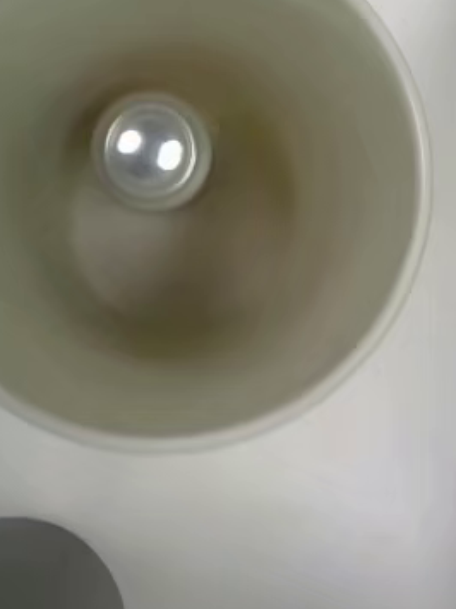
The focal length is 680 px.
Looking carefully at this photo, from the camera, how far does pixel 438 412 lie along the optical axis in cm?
50.4

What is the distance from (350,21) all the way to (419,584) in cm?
40.7

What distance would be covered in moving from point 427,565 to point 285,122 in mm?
338

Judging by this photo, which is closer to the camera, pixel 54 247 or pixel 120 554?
pixel 54 247

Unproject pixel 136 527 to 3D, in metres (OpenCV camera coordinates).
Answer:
(-0.065, 0.156, 0.490)

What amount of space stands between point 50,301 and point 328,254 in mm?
149

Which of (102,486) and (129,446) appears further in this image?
(102,486)

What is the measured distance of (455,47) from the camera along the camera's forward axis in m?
0.493

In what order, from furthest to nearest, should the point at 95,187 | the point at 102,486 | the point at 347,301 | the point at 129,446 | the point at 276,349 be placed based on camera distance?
the point at 102,486
the point at 95,187
the point at 276,349
the point at 347,301
the point at 129,446

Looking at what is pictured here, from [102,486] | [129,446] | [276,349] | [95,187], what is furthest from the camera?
[102,486]

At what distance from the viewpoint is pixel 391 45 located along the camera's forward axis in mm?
253

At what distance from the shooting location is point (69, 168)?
1.352ft

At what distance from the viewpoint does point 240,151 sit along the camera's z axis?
43.5 cm

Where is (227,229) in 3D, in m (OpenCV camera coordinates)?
(-0.001, -0.051, 0.450)

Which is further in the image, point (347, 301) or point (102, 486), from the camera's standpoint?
point (102, 486)

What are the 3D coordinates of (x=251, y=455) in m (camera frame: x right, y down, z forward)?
(0.016, 0.107, 0.495)

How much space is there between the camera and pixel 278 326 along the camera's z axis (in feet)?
1.166

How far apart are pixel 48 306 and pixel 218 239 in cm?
14.0

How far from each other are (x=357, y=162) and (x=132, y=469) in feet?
0.944

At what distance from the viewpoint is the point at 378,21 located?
253 mm

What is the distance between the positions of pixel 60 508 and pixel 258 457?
0.144 m

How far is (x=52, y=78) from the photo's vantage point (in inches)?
12.87

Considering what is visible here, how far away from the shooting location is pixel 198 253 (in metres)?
0.454
